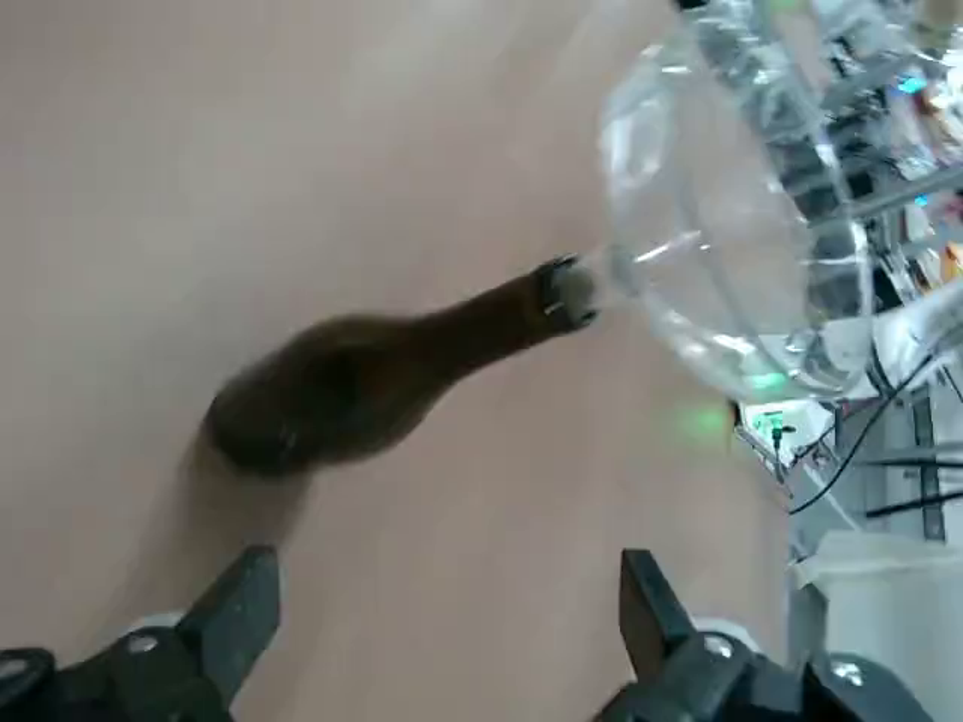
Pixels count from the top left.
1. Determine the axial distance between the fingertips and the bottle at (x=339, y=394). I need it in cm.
roughly 15.0 cm
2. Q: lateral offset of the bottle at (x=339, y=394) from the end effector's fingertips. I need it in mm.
left 70 mm
